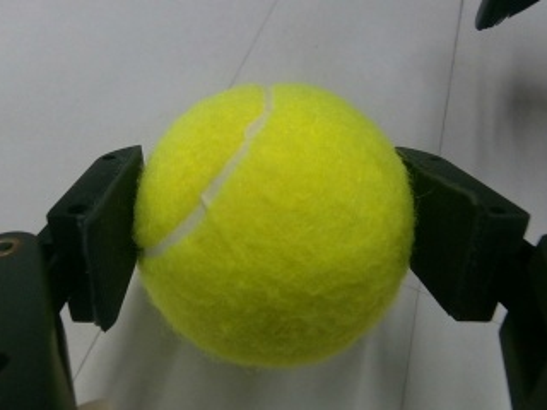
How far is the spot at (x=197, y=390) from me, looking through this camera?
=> 10.4 centimetres
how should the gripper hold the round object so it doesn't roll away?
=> keep a steady, moderate squeeze on opposite sides, since it's round and could roll off if let go.
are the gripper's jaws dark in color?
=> yes, the jaws are black or very dark.
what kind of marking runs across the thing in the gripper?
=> a pale curved seam line runs across it.
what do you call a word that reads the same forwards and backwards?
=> it's called a palindrome, like 'level'.
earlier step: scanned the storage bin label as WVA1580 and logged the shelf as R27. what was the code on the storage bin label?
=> WVA1580
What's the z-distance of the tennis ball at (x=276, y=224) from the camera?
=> 5.7 centimetres
